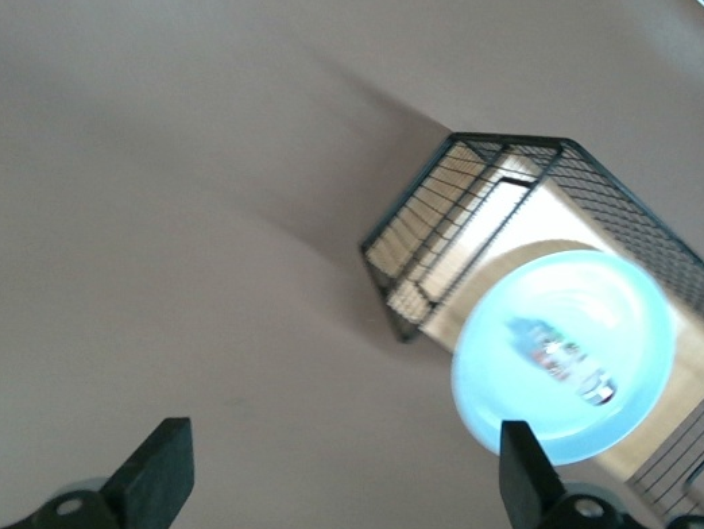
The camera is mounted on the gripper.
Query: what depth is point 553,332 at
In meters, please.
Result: In camera coordinates, point 553,332 has a depth of 0.42 m.
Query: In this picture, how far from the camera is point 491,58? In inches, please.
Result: Point 491,58 has a depth from the camera of 20 in.
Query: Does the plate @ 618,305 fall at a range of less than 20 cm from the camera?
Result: no
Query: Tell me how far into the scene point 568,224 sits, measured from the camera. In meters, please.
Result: Along the camera's viewing axis, point 568,224 is 0.41 m out.
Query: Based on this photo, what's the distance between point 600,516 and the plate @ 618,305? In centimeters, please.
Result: Straight-line distance, point 600,516 to the plate @ 618,305: 36 cm.
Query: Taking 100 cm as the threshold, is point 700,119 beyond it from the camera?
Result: no
